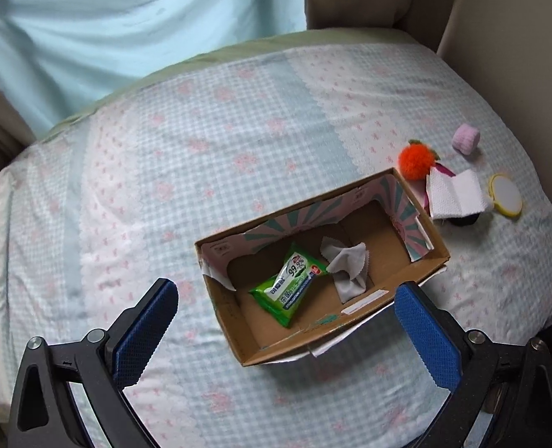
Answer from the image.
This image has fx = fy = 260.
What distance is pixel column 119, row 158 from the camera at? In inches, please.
approx. 20.4 inches
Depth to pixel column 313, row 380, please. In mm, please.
approx. 348 millimeters
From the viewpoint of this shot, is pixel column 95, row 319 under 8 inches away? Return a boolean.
false
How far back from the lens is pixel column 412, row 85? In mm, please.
approx. 552 millimeters
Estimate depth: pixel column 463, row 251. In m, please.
approx. 0.402 meters
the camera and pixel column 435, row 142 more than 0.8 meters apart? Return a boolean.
false
